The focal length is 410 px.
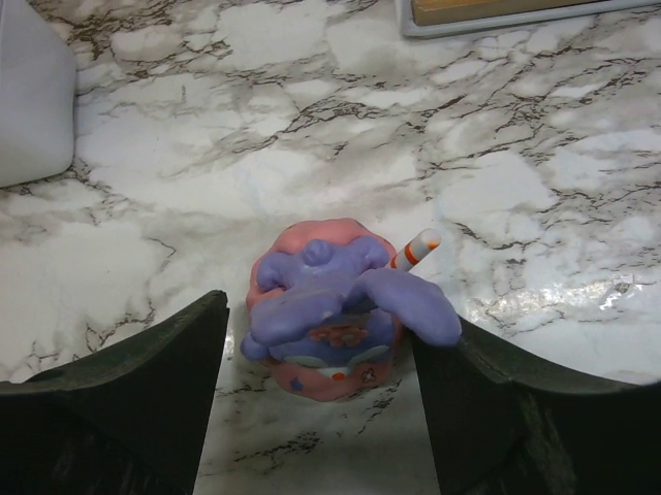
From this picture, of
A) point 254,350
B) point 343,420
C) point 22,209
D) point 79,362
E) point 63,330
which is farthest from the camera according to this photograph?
point 22,209

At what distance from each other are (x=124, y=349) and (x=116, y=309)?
0.284ft

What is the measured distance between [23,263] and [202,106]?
108 mm

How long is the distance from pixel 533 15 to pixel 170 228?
0.607 feet

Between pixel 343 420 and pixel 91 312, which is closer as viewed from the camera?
pixel 343 420

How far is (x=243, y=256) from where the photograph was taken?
6.61 inches

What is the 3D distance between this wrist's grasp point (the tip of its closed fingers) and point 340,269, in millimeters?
32

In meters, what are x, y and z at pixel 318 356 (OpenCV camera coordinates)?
(-0.004, 0.029, 0.111)

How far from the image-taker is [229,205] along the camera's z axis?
0.575ft

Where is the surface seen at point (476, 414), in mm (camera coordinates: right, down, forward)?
(30, 34, 83)

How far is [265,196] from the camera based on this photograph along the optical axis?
0.17 metres

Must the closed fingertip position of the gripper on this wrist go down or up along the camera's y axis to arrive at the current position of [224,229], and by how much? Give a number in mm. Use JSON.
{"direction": "up", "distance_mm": 28}

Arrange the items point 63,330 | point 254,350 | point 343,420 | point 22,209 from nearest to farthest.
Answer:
1. point 254,350
2. point 343,420
3. point 63,330
4. point 22,209

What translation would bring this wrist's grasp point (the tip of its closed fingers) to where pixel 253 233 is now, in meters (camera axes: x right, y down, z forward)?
(-0.027, -0.026, 0.021)

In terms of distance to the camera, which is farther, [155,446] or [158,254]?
[158,254]

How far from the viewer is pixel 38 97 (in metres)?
0.17

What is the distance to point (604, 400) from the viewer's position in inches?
1.73

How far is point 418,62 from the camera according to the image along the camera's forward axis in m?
0.18

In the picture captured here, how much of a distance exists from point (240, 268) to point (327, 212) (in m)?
0.04

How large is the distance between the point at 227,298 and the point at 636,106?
18.4 cm

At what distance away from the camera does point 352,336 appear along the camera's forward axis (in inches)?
4.38

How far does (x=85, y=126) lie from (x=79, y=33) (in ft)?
0.20

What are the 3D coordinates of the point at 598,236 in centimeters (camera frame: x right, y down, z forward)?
(10.0, -0.5, 15.1)

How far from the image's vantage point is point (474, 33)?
18.4cm

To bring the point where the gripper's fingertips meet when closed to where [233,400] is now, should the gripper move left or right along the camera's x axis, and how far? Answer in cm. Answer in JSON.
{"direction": "left", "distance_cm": 3.1}

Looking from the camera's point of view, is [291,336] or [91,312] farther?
[91,312]

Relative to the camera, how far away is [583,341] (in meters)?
0.14
